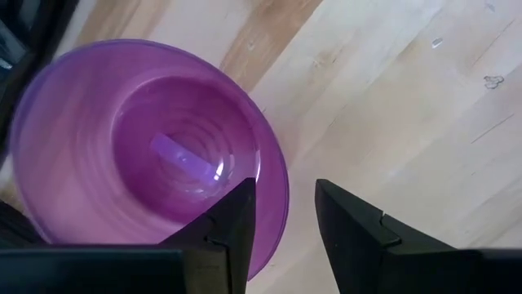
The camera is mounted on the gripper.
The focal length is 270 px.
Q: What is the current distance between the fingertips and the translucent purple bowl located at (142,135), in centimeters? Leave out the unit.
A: 10.1
